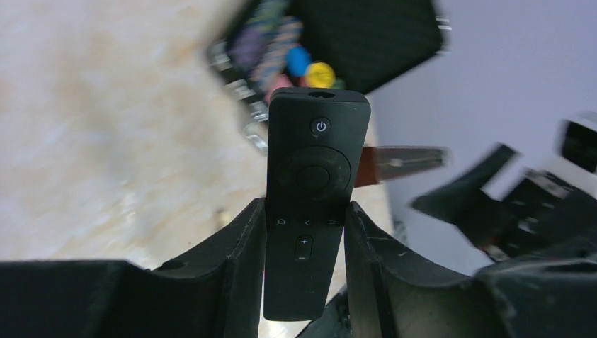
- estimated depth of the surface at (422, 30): 565 millimeters
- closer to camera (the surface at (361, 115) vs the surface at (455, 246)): the surface at (361, 115)
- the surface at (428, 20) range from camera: 552 millimeters
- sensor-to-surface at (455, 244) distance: 834 millimeters
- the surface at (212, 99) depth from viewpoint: 414 millimeters
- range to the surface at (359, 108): 118 millimeters
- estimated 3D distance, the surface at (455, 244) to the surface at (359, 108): 857 millimeters
